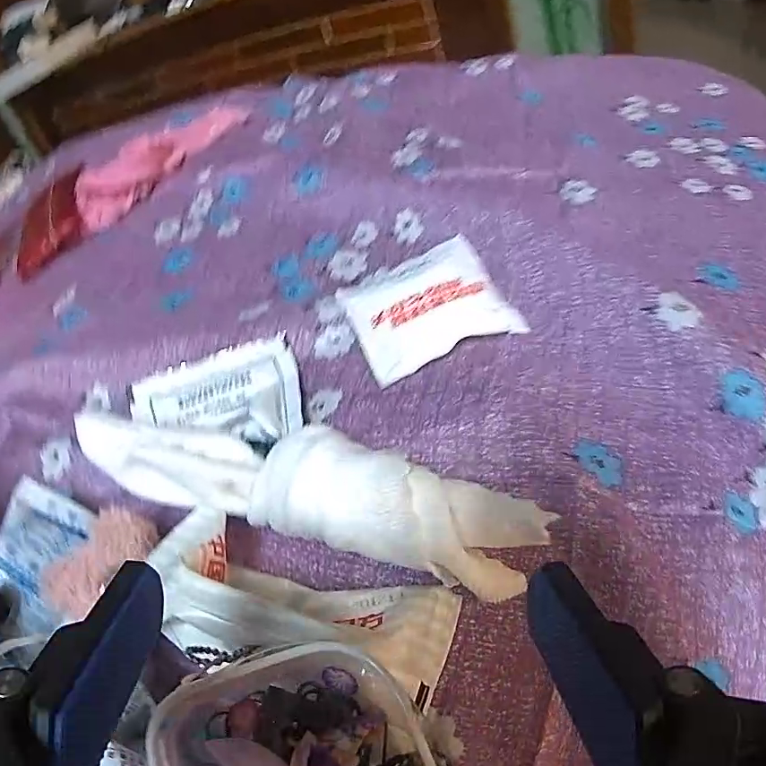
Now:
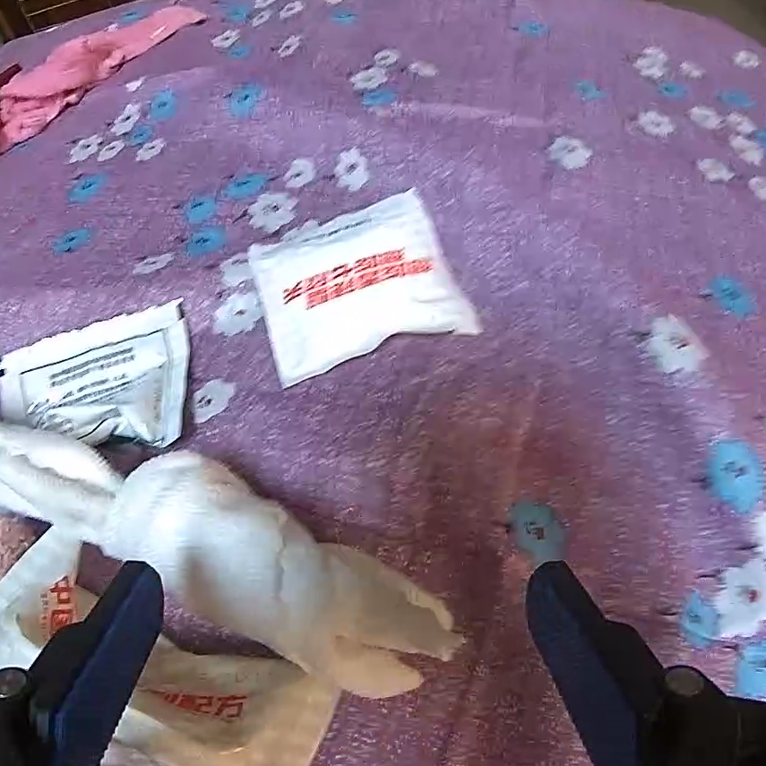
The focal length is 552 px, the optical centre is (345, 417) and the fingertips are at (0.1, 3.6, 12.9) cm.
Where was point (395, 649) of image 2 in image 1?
[507, 554]
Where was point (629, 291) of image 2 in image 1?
[637, 281]
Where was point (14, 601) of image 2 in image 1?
[182, 551]
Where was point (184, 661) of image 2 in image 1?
[321, 597]
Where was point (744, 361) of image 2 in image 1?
[738, 318]
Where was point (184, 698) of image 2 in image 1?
[331, 621]
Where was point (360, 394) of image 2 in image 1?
[445, 383]
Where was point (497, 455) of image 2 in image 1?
[557, 411]
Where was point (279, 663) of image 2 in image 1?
[407, 586]
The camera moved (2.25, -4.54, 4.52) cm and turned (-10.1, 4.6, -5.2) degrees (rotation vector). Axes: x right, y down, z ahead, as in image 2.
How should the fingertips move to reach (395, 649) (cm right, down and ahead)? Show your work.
In image 1: (507, 554)
Lens distortion: large, but it mostly cancels out here
Without the rotation = (507, 554) rotated by (10.1, -4.6, 5.2) degrees = (448, 464)
Disparity in y = 464 - 649 = -185 px
Pixels from centre = 464 - 417 = 47 px
Depth = (focal length * move down - pixels from centre * move ahead) / disparity = (552 * (-4.54) - 47 * 4.52) / (-185) = (-2506.08 - 212.44) / (-185) = -2718.52 / (-185) = 14.7 cm
Right of the camera ~ 1.4 cm
Down from the camera ~ 6.6 cm
From the fingertips = (right, down, depth) - fingertips = (1.4, 6.6, 14.7) - (0.1, 3.6, 12.9) = (1.3, 3.0, 1.8) cm
Between the fingers? no
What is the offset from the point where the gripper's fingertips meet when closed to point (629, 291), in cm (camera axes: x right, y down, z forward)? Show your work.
In image 1: (637, 281)
Lens distortion: large, but it mostly cancels out here
Without the rotation = (637, 281) rotated by (10.1, -4.6, 5.2) degrees = (612, 206)
Disparity in y = 206 - 291 = -85 px
Pixels from centre = 206 - 417 = -211 px
Depth = (focal length * move down - pixels from centre * move ahead) / disparity = (552 * (-4.54) - (-211) * 4.52) / (-85) = (-2506.08 - (-953.72)) / (-85) = -1552.36 / (-85) = 18.3 cm
Right of the camera ~ 10.6 cm
Down from the camera ~ -4.7 cm
From the fingertips = (right, down, depth) - fingertips = (10.6, -4.7, 18.3) - (0.1, 3.6, 12.9) = (10.5, -8.3, 5.4) cm
Between the fingers? no
